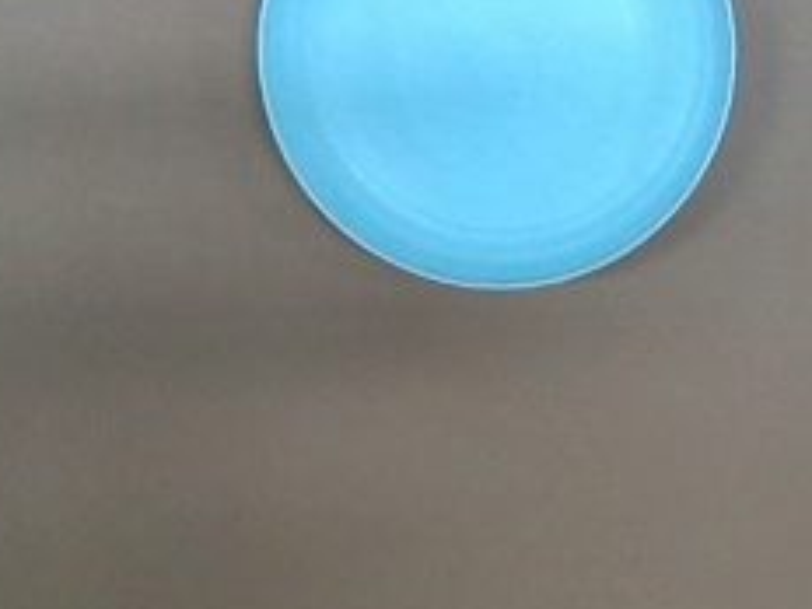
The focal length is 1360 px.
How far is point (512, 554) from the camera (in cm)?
63.8
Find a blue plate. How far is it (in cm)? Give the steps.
Pixel: (498, 47)
Opposite edges: (257, 50), (736, 50)
Apparent span = 736 − 257 = 479 px
Real span ≈ 20.4 cm
Distance = focal length × real span ÷ apparent span = 1360 × 20.4 ÷ 479 = 57.9 cm
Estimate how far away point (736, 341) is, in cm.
61.1
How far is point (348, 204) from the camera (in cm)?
59.2
